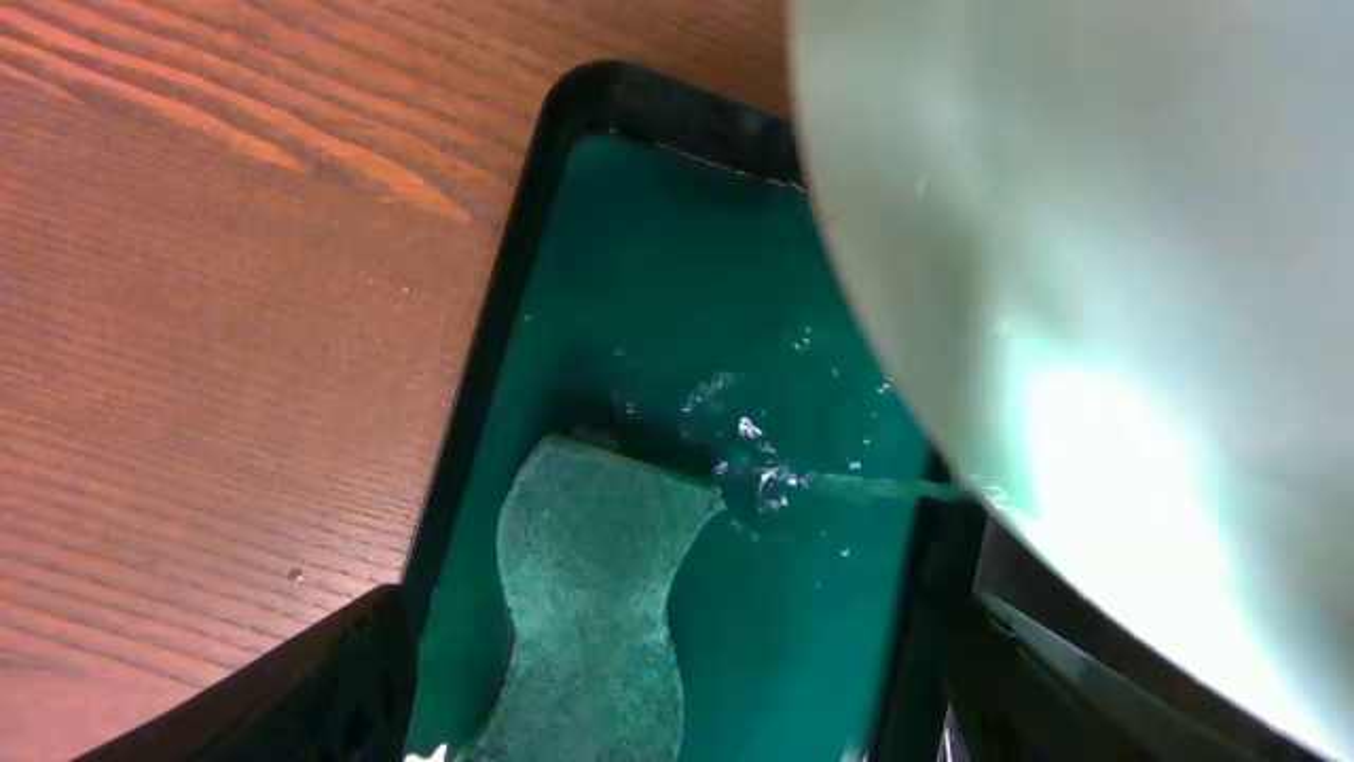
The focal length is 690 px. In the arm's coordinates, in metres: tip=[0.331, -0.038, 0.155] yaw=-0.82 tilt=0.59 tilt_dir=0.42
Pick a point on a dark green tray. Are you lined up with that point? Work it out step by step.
Dark green tray: at (485, 403)
Going straight down, the gripper lands at: (591, 521)
Offset right in the image ≈ -0.036 m
Offset up in the image ≈ 0.040 m
Image right, in the arm's axes = (cos(yaw), sin(yaw)) = (cos(-0.82), sin(-0.82)) = (0.682, -0.731)
Image up, in the arm's axes = (-sin(yaw), cos(yaw)) = (0.731, 0.682)
Move = offset right × image right + offset up × image up = -0.036 × (0.682, -0.731) + 0.040 × (0.731, 0.682) = (0.005, 0.054) m
Goal = tip + move = (0.331, -0.038) + (0.005, 0.054) = (0.336, 0.016) m
Distance to move = √(0.005² + 0.054²) = 0.054 m
Lined up (within 0.02 m)? 0.054 ≥ 0.02, so no
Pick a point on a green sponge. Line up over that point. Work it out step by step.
Green sponge: at (604, 593)
Going straight down, the gripper lands at: (591, 521)
Offset right in the image ≈ 0.005 m
Offset up in the image ≈ -0.024 m
Image right, in the arm's axes = (cos(yaw), sin(yaw)) = (cos(-0.82), sin(-0.82)) = (0.682, -0.731)
Image up, in the arm's axes = (-sin(yaw), cos(yaw)) = (0.731, 0.682)
Move = offset right × image right + offset up × image up = 0.005 × (0.682, -0.731) + (-0.024) × (0.731, 0.682) = (-0.014, -0.020) m
Goal = tip + move = (0.331, -0.038) + (-0.014, -0.020) = (0.317, -0.058) m
Distance to move = √((-0.014)² + (-0.020)²) = 0.024 m
Lined up before moving (within 0.02 m)? 0.024 ≥ 0.02, so no
